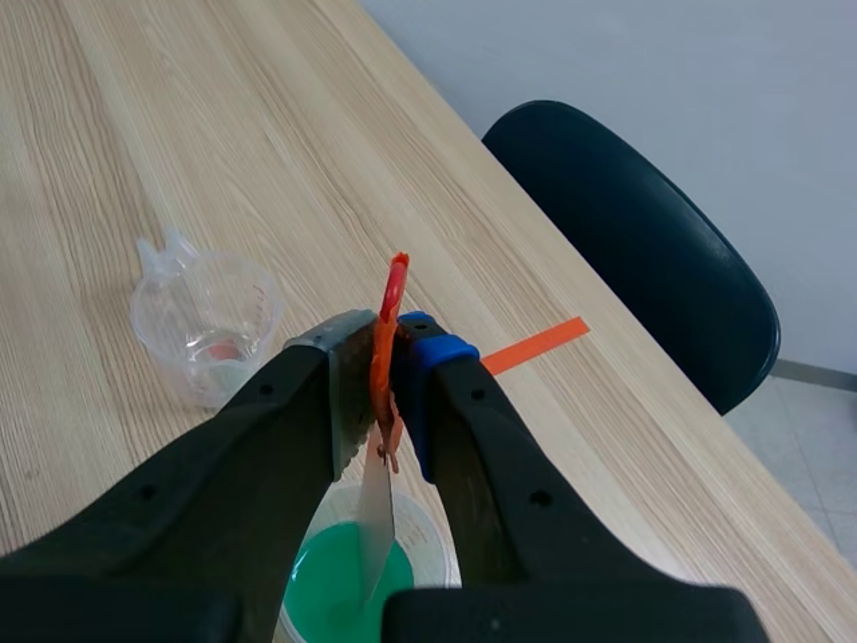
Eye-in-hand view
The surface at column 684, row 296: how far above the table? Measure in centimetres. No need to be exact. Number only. 3
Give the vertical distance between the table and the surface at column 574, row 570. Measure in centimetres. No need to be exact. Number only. 34
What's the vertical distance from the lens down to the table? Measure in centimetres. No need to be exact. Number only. 40
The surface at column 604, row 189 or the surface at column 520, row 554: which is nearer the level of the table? surface at column 604, row 189
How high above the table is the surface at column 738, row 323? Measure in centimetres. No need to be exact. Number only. 5
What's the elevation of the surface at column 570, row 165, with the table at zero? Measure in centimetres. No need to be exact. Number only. 4
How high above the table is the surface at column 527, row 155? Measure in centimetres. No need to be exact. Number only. 2
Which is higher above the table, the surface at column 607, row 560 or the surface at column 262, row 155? surface at column 607, row 560
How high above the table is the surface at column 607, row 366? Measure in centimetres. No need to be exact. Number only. 0
